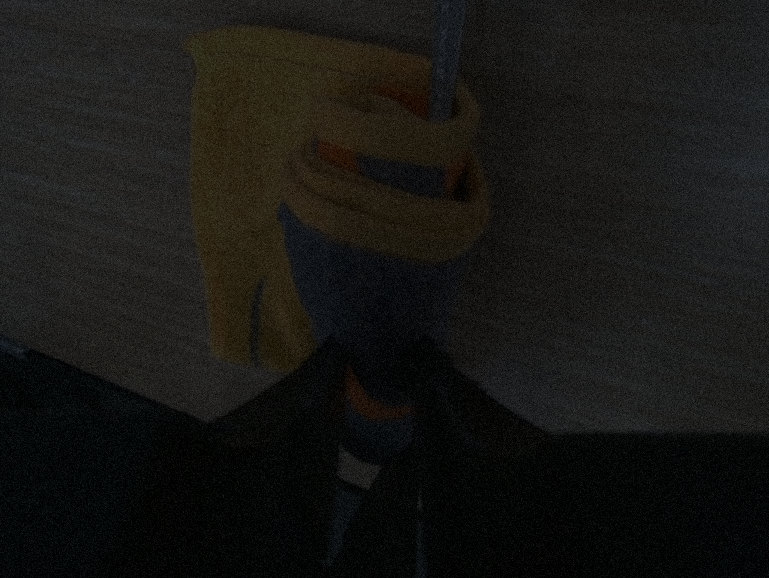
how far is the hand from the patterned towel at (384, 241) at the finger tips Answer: approx. 46 mm
